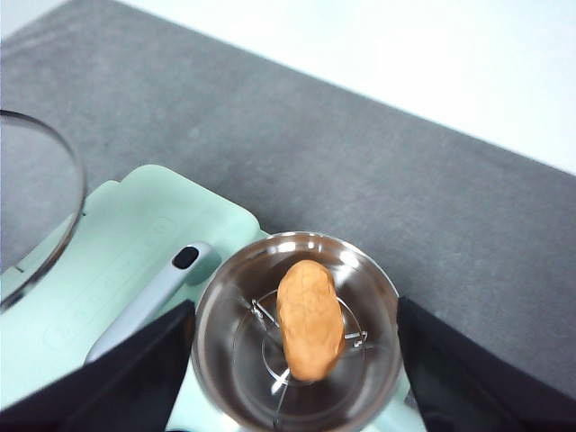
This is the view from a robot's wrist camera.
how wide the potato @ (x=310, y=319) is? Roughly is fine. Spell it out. five centimetres
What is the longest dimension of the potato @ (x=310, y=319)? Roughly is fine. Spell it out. nine centimetres
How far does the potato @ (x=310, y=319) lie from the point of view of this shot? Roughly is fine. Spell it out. thirty centimetres
